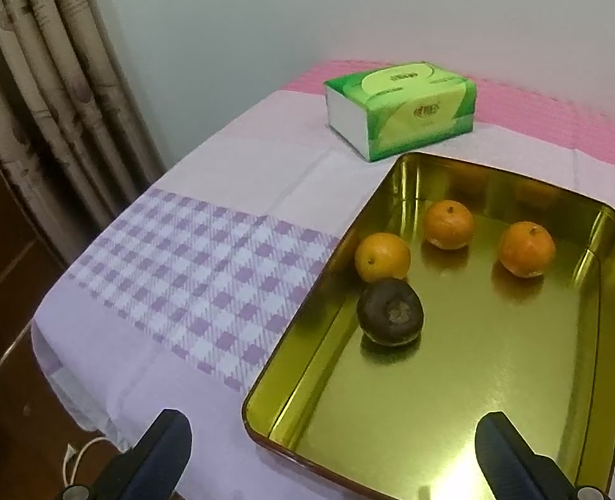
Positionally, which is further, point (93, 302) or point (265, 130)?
point (265, 130)

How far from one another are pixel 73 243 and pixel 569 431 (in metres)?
1.179

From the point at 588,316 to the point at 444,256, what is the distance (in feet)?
0.381

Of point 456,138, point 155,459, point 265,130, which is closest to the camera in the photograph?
point 155,459

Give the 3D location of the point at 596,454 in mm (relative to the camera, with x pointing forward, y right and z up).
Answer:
(134, 145, -97)

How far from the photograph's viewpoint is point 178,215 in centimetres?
36.8

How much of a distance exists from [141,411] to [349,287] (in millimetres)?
163

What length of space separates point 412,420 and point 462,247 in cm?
13.3

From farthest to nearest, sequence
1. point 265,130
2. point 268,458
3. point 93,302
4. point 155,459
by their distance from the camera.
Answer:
1. point 265,130
2. point 93,302
3. point 268,458
4. point 155,459

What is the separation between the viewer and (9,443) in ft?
2.431

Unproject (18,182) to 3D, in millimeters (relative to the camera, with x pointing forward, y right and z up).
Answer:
(791, -741, 204)

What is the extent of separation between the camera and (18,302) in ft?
3.233

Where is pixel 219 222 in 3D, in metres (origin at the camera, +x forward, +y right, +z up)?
(0.347, -0.080, 0.026)

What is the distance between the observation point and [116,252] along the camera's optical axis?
0.349 metres

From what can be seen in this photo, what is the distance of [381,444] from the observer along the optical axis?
0.188m

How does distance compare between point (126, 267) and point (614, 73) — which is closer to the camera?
point (126, 267)

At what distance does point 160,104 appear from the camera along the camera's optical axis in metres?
0.960

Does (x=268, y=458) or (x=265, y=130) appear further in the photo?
(x=265, y=130)

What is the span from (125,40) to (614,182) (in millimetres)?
1071

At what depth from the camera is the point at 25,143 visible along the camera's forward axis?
2.568ft

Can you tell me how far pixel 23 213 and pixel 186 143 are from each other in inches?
19.52

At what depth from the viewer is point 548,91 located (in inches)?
17.55

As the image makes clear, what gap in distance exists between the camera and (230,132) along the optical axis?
0.472 meters
